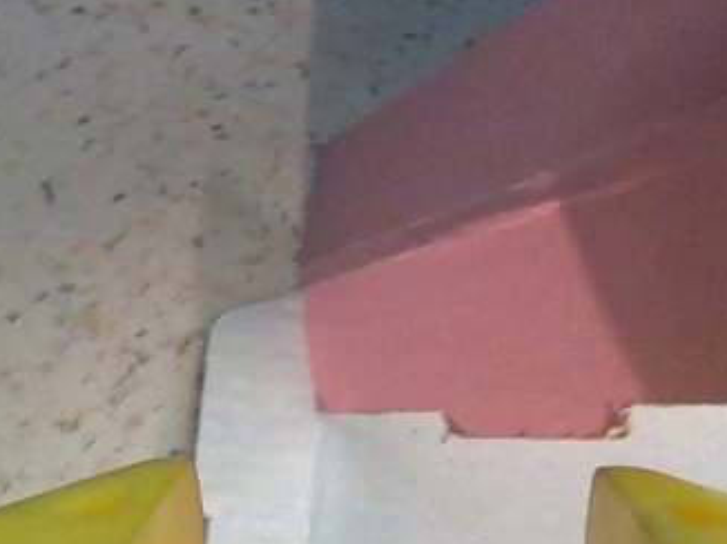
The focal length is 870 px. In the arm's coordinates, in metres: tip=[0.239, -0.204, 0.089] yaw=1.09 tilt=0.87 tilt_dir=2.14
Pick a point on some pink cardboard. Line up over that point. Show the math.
Pink cardboard: pixel (661, 195)
Going straight down, the gripper lands at: (181, 473)
Error right in the picture ≈ 0.019 m
Error up in the picture ≈ 0.033 m
Picture right, in the arm's axes = (cos(yaw), sin(yaw)) = (cos(1.09), sin(1.09)) = (0.462, 0.887)
Picture up, in the arm's axes = (-sin(yaw), cos(yaw)) = (-0.887, 0.462)
Move = error right * picture right + error up * picture up = 0.019 * (0.462, 0.887) + 0.033 * (-0.887, 0.462) = (-0.020, 0.032) m
Goal = tip + move = (0.239, -0.204) + (-0.020, 0.032) = (0.219, -0.172) m
Length of the move = sqrt((-0.020)^2 + 0.032^2) = 0.038 m
Lined up already (within 0.02 m)? 0.038 >= 0.02, so no
